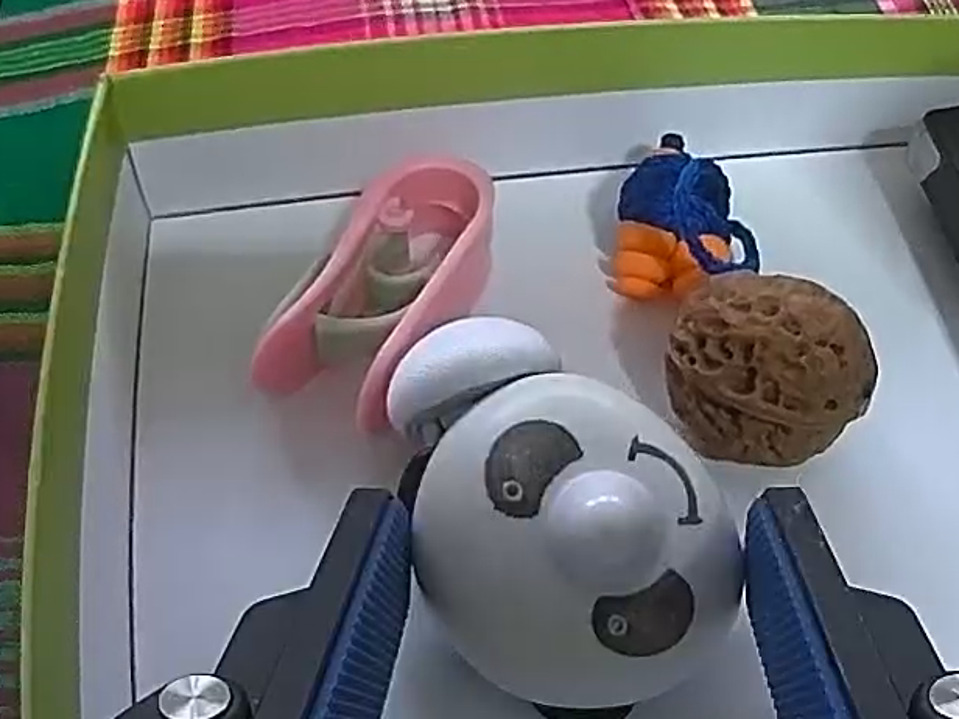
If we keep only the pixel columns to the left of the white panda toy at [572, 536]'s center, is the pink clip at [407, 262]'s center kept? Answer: yes
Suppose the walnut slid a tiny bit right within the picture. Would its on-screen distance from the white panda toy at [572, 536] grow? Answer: yes
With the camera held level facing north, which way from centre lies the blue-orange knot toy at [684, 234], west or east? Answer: east
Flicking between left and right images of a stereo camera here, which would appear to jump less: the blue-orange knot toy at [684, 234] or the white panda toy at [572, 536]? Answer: the blue-orange knot toy
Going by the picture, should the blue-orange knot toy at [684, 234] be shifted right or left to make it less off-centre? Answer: left
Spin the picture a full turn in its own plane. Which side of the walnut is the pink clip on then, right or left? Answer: left
